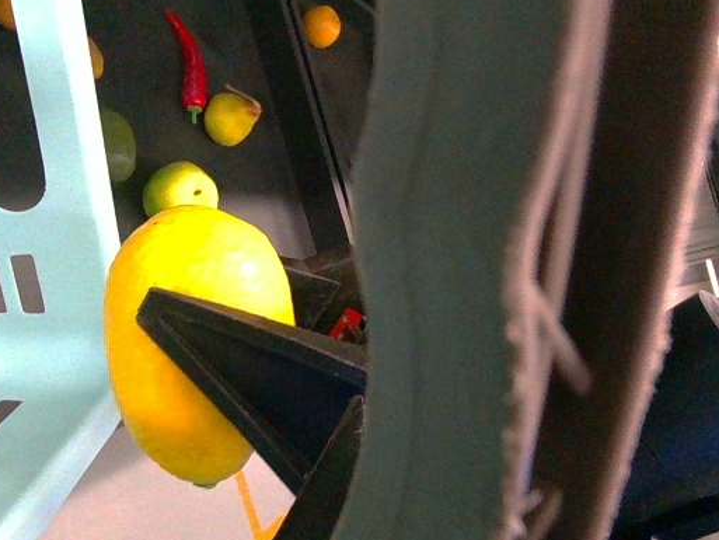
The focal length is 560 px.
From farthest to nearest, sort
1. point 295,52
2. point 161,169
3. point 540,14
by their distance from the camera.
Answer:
point 295,52 → point 161,169 → point 540,14

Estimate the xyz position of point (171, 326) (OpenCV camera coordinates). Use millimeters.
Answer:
(-43, 13, 125)

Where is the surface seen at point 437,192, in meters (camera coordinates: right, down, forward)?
(0.009, -0.009, 0.065)

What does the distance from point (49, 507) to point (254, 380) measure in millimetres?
136

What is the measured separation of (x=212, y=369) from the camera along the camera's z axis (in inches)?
4.70

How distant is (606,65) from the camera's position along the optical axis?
2.45 inches

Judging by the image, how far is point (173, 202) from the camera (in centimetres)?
62.2

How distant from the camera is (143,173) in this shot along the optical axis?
66.1 centimetres

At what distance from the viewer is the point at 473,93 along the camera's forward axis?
0.062m

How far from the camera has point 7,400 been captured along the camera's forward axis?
0.772ft

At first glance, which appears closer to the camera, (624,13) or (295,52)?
(624,13)

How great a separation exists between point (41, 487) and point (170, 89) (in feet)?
2.123

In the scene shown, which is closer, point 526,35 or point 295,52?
point 526,35

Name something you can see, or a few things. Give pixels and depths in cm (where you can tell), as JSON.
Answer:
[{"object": "green fruit", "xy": [178, 187], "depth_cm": 62.2}, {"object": "pear", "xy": [230, 115], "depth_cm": 76.3}, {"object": "lemon", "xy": [150, 376]}, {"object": "red chilli", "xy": [188, 61], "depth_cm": 76.0}]

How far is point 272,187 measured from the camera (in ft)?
2.859

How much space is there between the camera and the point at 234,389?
11.7 cm

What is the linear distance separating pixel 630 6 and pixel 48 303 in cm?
25.3
